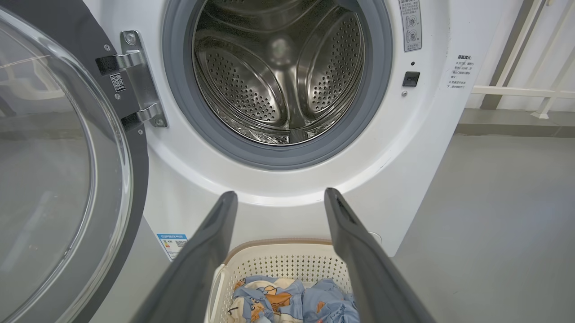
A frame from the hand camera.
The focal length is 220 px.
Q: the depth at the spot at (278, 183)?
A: ~42.9 cm
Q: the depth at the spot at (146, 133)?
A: ~34.4 cm
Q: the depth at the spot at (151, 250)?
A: ~58.3 cm
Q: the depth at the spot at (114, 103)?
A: ~25.2 cm
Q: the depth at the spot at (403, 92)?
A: ~33.3 cm
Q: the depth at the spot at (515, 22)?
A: ~102.3 cm
